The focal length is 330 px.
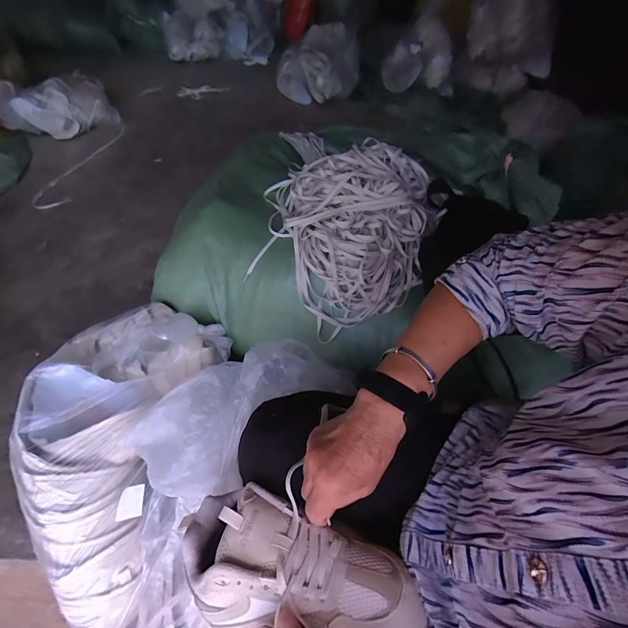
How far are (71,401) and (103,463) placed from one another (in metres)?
0.13

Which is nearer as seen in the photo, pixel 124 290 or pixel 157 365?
pixel 157 365

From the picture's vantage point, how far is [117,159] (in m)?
1.55

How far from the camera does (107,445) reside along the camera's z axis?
0.56 metres

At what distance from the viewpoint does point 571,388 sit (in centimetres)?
23.8

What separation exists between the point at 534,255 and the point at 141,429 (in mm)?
544

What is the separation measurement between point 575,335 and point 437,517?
0.704 feet

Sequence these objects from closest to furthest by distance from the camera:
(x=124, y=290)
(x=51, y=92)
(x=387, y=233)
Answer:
(x=387, y=233) < (x=124, y=290) < (x=51, y=92)

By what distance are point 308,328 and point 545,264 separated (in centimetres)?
42.6

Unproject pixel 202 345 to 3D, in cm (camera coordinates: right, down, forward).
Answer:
(-22.3, 6.3, 65.7)

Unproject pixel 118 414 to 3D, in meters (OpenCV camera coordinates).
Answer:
(-0.348, 0.179, 0.585)

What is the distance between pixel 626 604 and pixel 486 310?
207 mm

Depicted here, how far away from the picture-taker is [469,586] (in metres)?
0.25

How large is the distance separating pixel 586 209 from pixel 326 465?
1354 millimetres

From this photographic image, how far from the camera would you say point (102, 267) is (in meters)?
1.16

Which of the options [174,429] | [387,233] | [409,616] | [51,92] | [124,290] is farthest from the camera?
[51,92]

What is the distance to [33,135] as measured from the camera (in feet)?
5.47

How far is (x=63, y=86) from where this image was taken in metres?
1.58

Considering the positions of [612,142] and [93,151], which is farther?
[93,151]

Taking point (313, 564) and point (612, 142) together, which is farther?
point (612, 142)

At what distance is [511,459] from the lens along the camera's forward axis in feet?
0.81

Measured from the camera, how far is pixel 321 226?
0.62m

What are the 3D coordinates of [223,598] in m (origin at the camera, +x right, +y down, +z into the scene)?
(-0.081, 0.252, 0.291)
